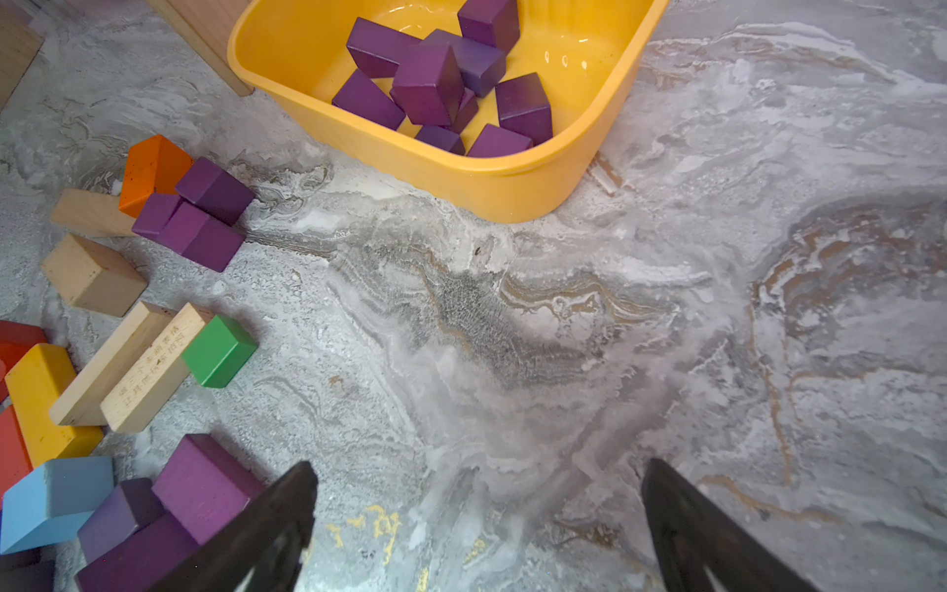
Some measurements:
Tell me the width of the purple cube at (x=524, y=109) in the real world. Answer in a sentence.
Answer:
I'd put it at 0.03 meters.
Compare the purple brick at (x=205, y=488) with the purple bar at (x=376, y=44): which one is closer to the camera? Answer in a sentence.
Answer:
The purple brick is nearer the lens.
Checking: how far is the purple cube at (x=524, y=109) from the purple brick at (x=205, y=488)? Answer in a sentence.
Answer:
That's roughly 0.26 meters.
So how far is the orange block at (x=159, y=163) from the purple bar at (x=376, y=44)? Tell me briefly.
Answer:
0.19 meters or so.
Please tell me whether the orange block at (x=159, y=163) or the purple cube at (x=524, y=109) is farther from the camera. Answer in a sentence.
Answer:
The orange block is deeper.
